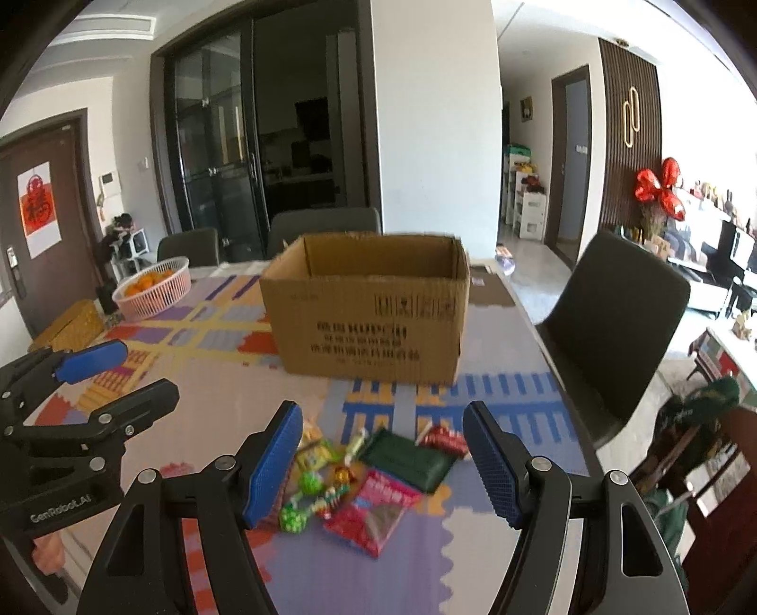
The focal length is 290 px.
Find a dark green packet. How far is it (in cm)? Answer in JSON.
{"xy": [409, 457], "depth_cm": 26.9}
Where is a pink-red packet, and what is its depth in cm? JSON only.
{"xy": [374, 513], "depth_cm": 21.5}
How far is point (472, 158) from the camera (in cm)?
118.8
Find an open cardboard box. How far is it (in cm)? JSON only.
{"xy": [369, 308], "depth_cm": 30.3}
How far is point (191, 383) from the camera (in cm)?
37.5
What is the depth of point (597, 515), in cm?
5.4
